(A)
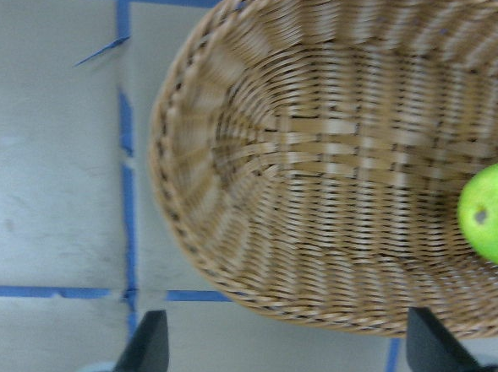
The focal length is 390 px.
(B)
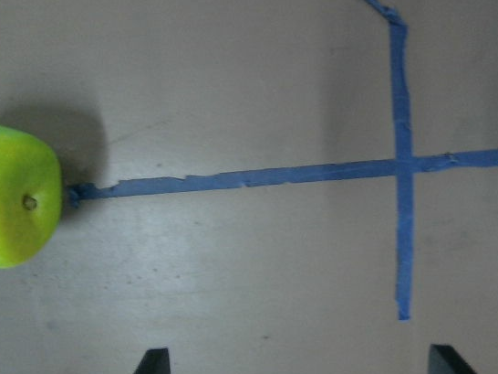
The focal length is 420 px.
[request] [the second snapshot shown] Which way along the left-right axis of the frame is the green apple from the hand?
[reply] left
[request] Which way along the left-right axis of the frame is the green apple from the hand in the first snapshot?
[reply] right
